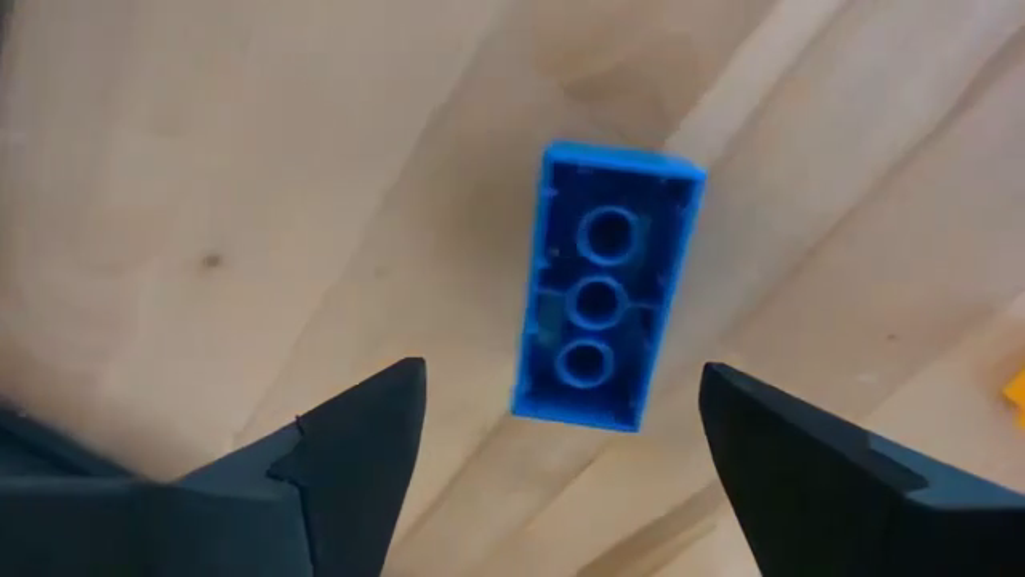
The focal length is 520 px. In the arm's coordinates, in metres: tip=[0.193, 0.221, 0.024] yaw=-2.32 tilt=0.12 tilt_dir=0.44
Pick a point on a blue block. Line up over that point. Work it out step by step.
Blue block: pixel (606, 289)
Going straight down, the gripper lands at: (567, 355)
Error right in the picture ≈ 0.009 m
Error up in the picture ≈ 0.017 m
Picture right, in the arm's axes = (cos(yaw), sin(yaw)) = (cos(-2.32), sin(-2.32)) = (-0.681, -0.732)
Picture up, in the arm's axes = (-sin(yaw), cos(yaw)) = (0.732, -0.681)
Move = error right × picture right + error up × picture up = 0.009 × (-0.681, -0.732) + 0.017 × (0.732, -0.681) = (0.006, -0.018) m
New position = tip + move = (0.193, 0.221) + (0.006, -0.018) = (0.199, 0.203) m
Length of the move = √(0.006² + (-0.018)²) = 0.019 m
Lined up before the move (within 0.02 m)? 0.019 < 0.02, so yes
